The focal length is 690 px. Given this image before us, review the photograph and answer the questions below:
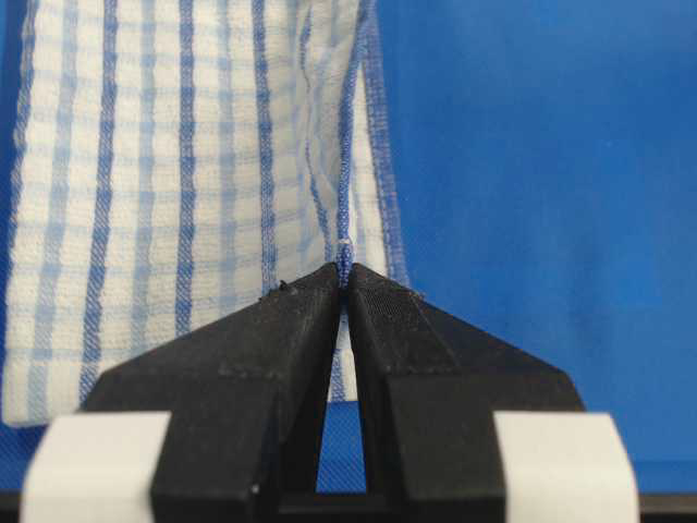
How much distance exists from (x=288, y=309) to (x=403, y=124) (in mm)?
162

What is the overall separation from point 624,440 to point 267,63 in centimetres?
19.2

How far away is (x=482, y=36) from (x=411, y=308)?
19.9 cm

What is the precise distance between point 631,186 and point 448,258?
0.088 metres

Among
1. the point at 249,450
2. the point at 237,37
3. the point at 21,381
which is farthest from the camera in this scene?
the point at 237,37

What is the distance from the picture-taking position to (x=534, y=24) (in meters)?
0.296

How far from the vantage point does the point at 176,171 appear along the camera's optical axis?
24.2 centimetres

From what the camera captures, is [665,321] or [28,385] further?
[665,321]

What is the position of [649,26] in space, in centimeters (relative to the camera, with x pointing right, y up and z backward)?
(14.0, 10.3, -30.8)

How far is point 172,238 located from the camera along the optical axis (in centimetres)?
23.5

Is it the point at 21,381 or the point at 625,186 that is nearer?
the point at 21,381

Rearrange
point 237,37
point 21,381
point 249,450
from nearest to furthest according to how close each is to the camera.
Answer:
1. point 249,450
2. point 21,381
3. point 237,37

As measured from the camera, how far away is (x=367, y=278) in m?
0.147

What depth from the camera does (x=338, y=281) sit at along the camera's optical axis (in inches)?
5.84

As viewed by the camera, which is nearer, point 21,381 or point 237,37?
point 21,381

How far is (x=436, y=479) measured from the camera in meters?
0.069

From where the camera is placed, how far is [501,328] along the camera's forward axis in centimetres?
25.4

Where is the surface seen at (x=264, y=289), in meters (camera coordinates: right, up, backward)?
(-0.025, -0.011, -0.237)

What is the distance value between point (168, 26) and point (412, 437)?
221 millimetres

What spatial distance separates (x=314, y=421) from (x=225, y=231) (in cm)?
12.4

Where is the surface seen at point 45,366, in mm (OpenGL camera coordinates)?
(-86, -32, -204)

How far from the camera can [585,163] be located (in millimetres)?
281

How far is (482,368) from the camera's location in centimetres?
9.2
